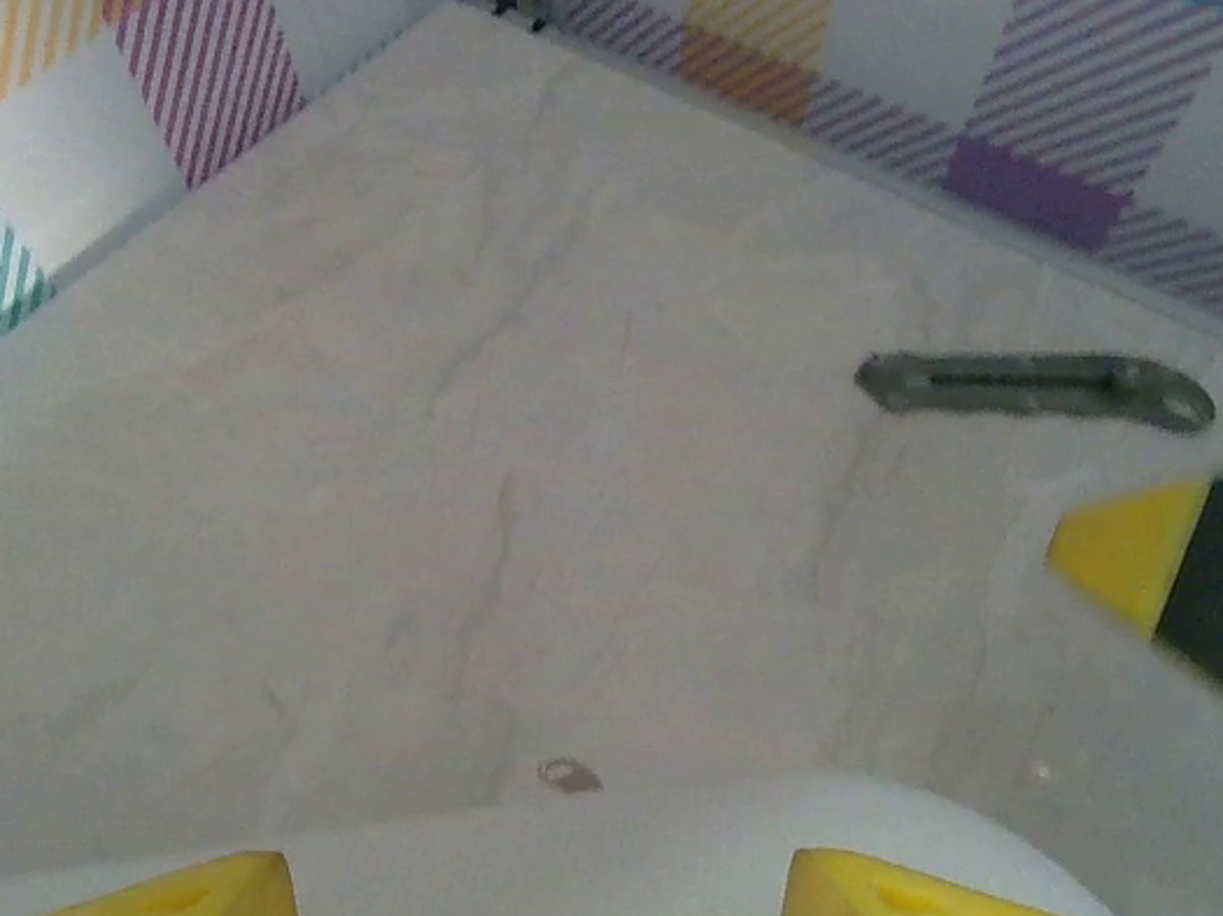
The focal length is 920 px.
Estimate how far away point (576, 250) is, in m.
0.430
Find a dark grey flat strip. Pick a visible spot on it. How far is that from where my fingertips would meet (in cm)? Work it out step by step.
Where the fingertips would meet: at (539, 908), depth ≈ 9.3 cm
Dark grey flat strip: at (1035, 388), depth ≈ 37.2 cm
Ahead = object depth − fingertip depth = 37.2 − 9.3 = 27.9 cm
Right of the fingertips ≈ 20.6 cm
Down from the fingertips ≈ -10.7 cm
Straight-line distance = √(ahead² + right² + down²) = √(27.9² + 20.6² + (-10.7)²) = 36.3 cm
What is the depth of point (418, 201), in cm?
45.2
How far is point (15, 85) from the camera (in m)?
0.386
